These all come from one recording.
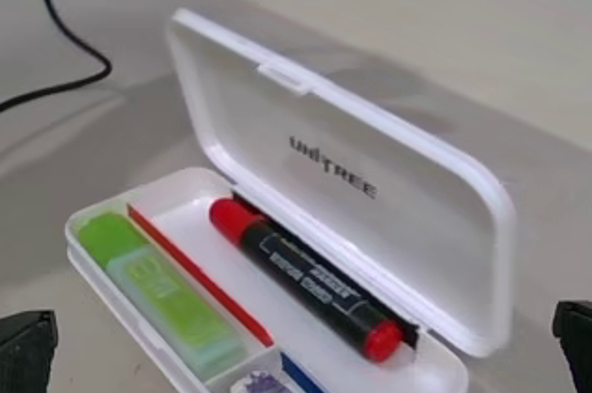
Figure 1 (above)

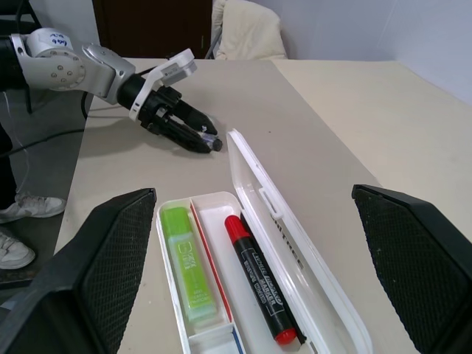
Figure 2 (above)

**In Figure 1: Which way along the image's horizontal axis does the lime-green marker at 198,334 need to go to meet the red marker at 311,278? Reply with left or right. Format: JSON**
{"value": "right"}

